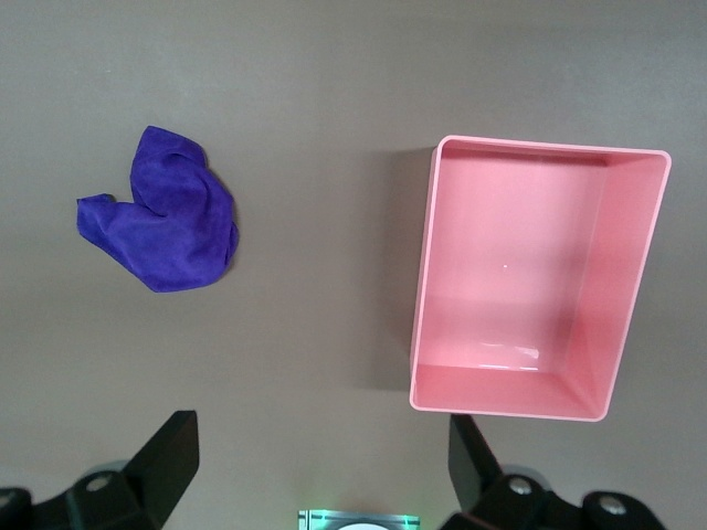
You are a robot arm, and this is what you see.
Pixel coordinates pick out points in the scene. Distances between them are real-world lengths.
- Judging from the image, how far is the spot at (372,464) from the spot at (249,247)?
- 38.4 cm
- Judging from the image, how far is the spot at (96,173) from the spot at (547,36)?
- 58.3 cm
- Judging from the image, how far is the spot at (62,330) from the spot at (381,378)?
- 46.7 cm
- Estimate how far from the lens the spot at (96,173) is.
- 55.1 cm
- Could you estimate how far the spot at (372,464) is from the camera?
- 66.3 cm
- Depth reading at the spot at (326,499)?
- 68.4 cm
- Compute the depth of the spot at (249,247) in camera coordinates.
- 57.4 cm
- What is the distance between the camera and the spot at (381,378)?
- 62.1 cm
